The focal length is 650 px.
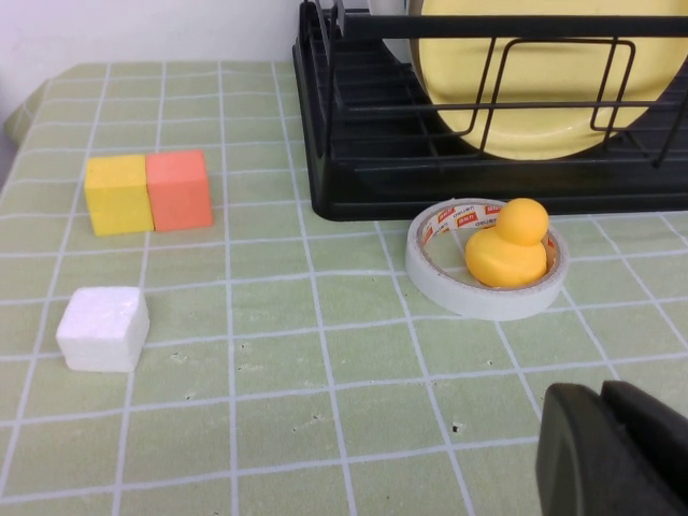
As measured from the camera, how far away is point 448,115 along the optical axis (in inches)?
17.84

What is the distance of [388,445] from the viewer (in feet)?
1.001

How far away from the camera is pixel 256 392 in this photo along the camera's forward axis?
0.326 metres

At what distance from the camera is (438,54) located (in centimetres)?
44.8

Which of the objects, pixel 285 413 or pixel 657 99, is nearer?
pixel 285 413

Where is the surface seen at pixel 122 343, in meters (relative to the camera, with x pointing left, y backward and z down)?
(0.108, -0.322, 0.038)

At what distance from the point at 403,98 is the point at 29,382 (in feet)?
1.177

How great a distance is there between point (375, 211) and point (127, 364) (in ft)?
0.628

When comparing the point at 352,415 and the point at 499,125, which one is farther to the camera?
the point at 499,125

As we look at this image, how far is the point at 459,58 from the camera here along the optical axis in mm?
450

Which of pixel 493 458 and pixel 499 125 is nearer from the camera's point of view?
pixel 493 458

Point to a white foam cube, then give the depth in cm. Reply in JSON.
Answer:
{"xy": [103, 328], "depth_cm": 32.2}

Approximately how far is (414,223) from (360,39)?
117mm

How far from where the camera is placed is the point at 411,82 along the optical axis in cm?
56.2

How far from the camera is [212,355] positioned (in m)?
0.345

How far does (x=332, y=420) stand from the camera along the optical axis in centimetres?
31.5

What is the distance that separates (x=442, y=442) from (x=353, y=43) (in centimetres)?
43.2

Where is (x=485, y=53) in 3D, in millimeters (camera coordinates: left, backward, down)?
(-100, -448, -147)
